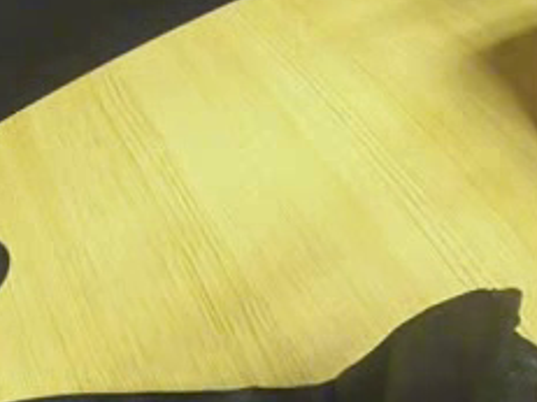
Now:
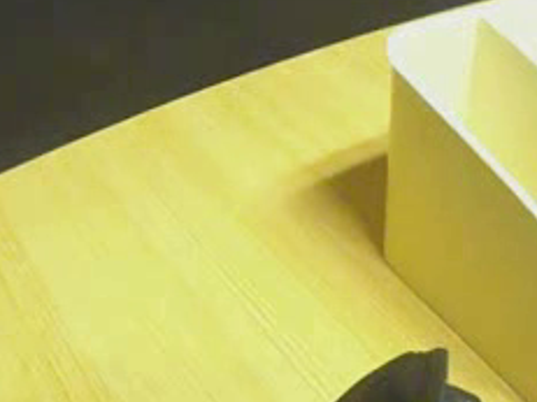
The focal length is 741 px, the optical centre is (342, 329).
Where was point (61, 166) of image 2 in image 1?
[196, 41]
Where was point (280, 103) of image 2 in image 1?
out of view
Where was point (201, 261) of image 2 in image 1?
[347, 142]
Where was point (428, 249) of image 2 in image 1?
out of view
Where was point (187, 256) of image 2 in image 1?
[332, 137]
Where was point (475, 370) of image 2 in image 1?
out of view
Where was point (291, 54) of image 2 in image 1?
out of view
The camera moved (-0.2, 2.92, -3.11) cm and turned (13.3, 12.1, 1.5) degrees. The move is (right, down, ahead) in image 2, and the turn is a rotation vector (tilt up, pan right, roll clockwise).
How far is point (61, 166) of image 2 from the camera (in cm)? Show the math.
Match in image 1: (196, 41)
Lens distortion: too large to triangulate
Depth ≈ 60.0 cm
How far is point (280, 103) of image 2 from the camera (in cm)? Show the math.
Match in image 1: out of view, so can't triangulate
Depth ≈ 66.2 cm
